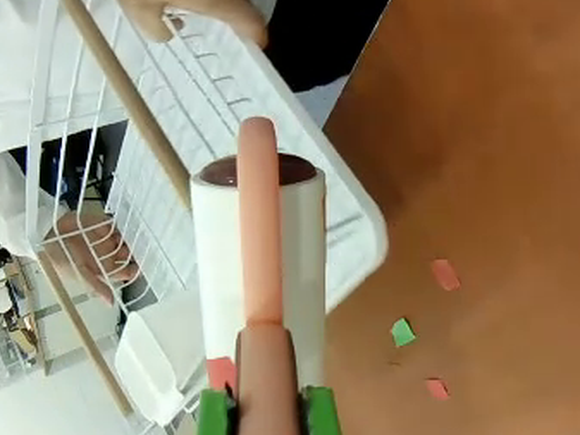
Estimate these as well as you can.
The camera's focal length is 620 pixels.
**Question:** Could you estimate how far point [524, 30] is from the camera?
**Answer:** 383mm.

**Question:** Could you estimate how far point [355, 148] is from the camera?
**Answer:** 585mm.

**Question:** Could you estimate how far point [54, 348] is from the camera?
**Answer:** 4582mm.

**Question:** Could you estimate how far point [503, 198] is from the camera?
**Answer:** 444mm.

**Question:** Could you estimate how far point [505, 403] is from the camera?
**Answer:** 495mm.

